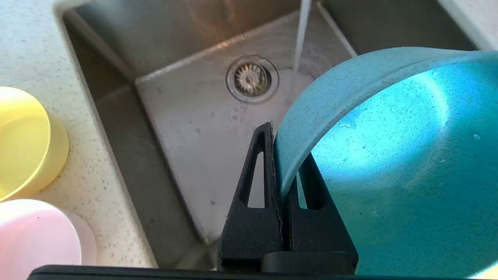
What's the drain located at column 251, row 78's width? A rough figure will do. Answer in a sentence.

For the drain located at column 251, row 78, the width is 12 cm.

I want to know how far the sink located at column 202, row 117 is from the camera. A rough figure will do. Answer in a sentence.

The distance from the camera to the sink located at column 202, row 117 is 55 cm.

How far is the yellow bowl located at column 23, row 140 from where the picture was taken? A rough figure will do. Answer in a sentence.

Relative to the camera, the yellow bowl located at column 23, row 140 sits at a depth of 29 cm.

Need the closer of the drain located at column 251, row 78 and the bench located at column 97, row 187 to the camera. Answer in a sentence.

Of the drain located at column 251, row 78 and the bench located at column 97, row 187, the lower depth value goes to the bench.

